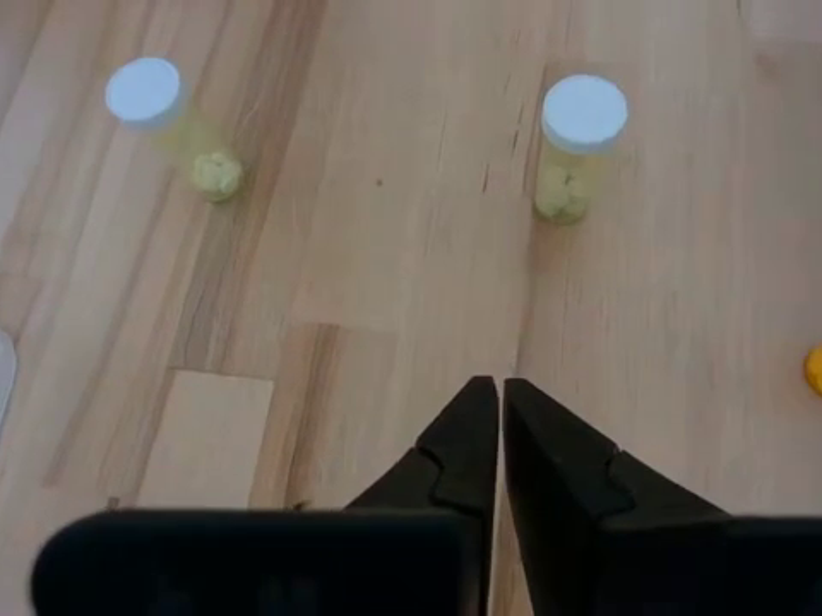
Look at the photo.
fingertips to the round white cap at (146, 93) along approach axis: 10.5 centimeters
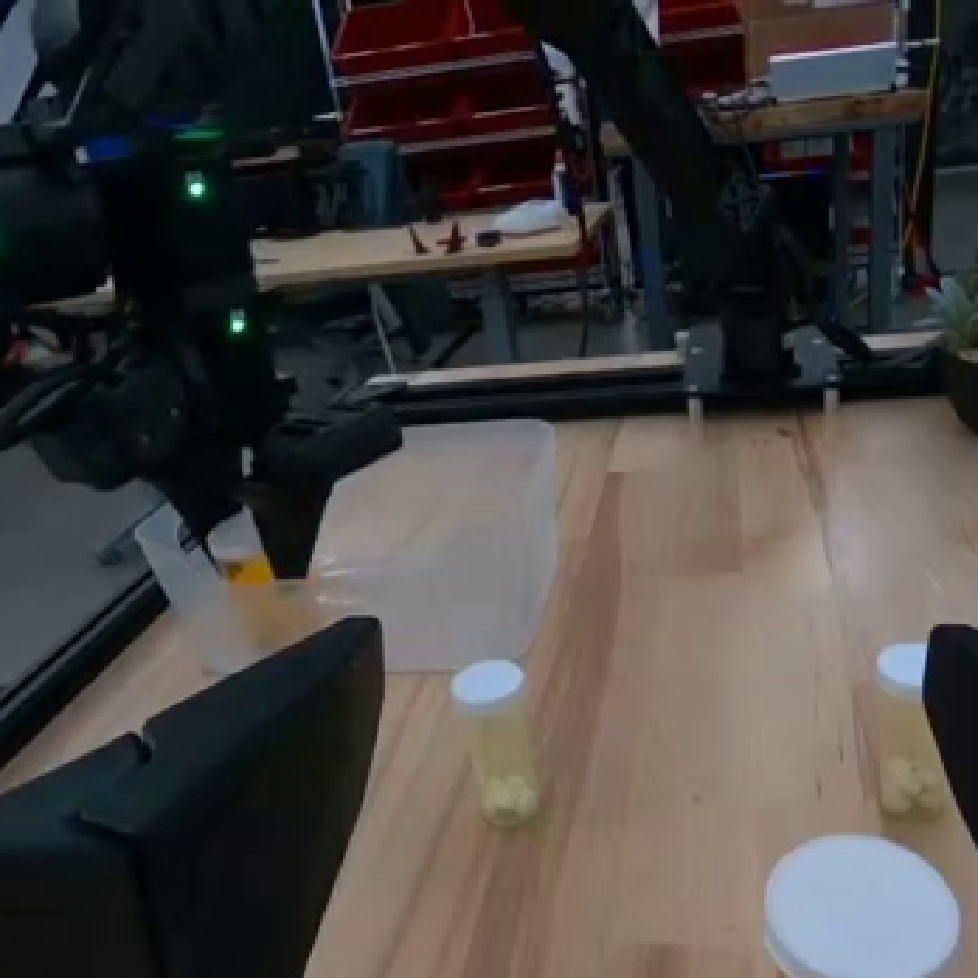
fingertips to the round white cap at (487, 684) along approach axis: 19.1 centimeters
